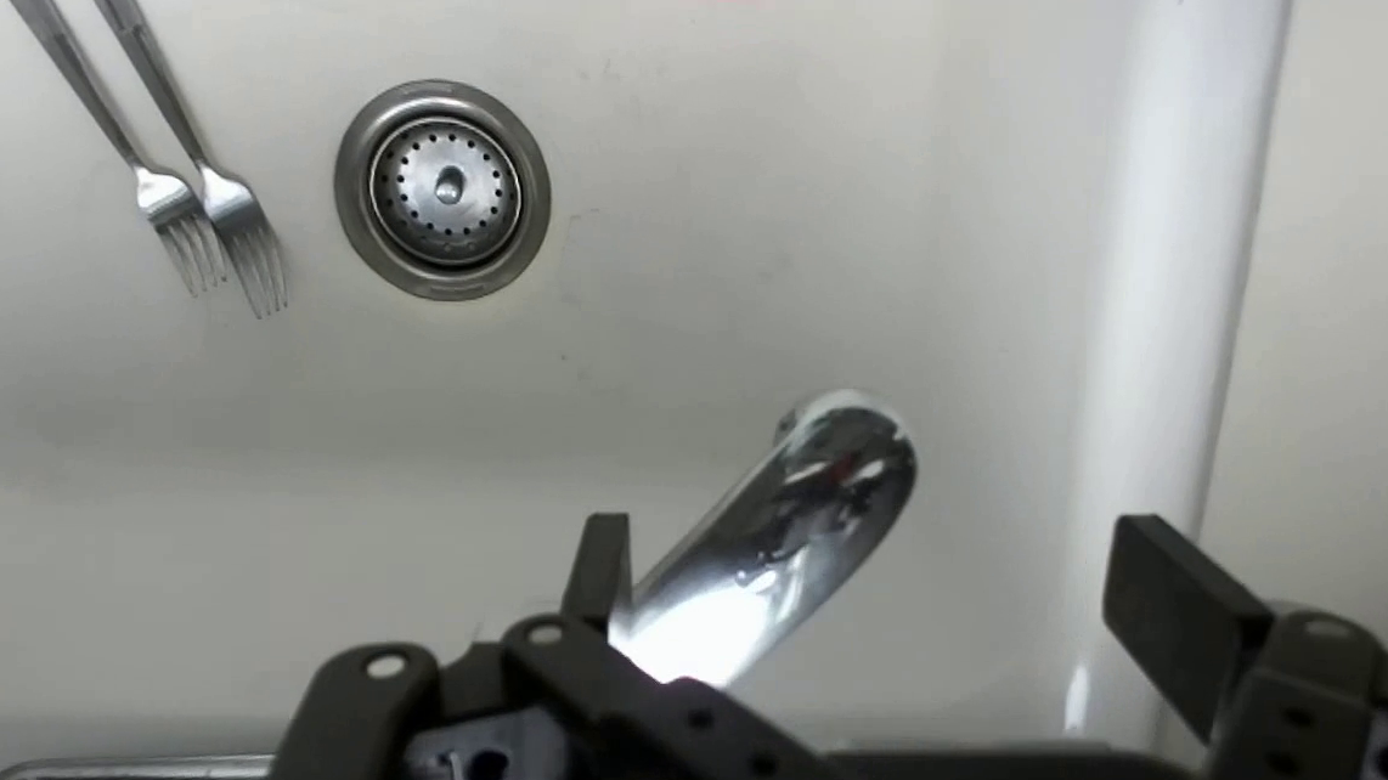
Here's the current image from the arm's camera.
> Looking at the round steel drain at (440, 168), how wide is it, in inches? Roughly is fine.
Just about 4 inches.
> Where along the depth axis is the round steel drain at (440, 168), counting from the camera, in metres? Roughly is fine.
Roughly 0.48 metres.
